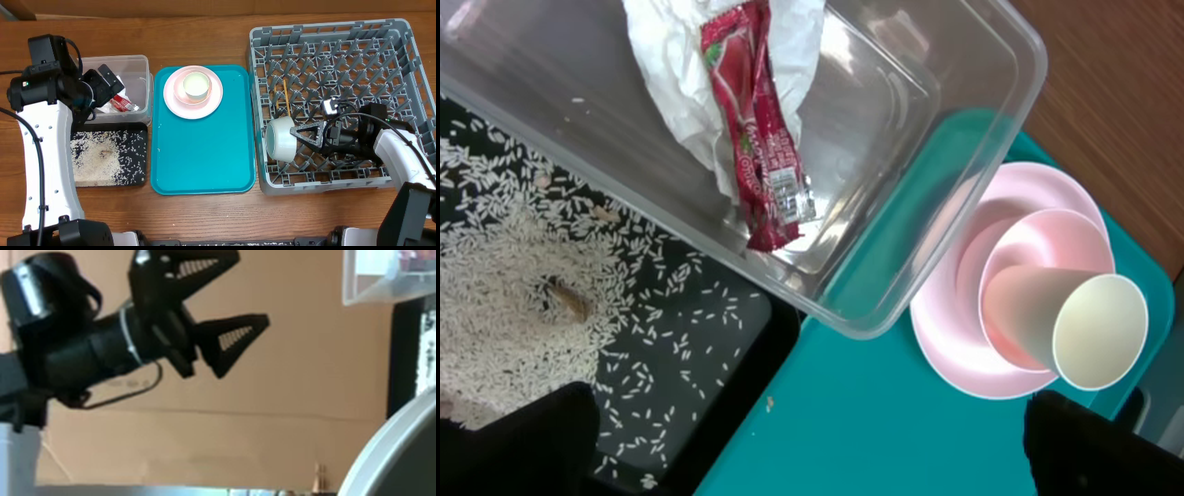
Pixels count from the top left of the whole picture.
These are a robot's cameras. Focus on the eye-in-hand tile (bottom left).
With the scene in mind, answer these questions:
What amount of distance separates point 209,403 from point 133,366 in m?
0.552

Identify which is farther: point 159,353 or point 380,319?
point 380,319

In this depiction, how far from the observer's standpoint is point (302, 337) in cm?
104.9

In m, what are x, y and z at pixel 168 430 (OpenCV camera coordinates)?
(-0.093, 0.114, 1.085)

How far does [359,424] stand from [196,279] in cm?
66.7

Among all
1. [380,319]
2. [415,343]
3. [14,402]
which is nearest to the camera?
[14,402]

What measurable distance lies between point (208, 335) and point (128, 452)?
58.0 centimetres

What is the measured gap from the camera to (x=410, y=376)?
0.713 metres

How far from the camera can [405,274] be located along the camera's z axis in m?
0.487

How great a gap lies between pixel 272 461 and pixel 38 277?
0.654m

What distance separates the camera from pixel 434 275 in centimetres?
48.3

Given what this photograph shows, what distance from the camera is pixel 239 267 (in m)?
1.050

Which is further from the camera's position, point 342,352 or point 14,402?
point 342,352

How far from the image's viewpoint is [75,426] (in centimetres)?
110.0

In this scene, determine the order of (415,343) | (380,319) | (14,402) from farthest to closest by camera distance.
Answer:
1. (380,319)
2. (415,343)
3. (14,402)

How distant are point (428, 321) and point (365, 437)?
0.431 meters

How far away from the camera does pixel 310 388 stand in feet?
3.454

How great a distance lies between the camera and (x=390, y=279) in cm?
47.9

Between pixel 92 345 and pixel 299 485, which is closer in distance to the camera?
pixel 92 345

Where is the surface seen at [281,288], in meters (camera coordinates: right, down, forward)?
(0.124, -0.160, 1.047)

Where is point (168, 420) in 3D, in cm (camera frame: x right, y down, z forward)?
(-9.2, 9.4, 108.4)

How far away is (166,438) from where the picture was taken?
1.086 metres

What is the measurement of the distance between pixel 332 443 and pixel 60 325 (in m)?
0.664
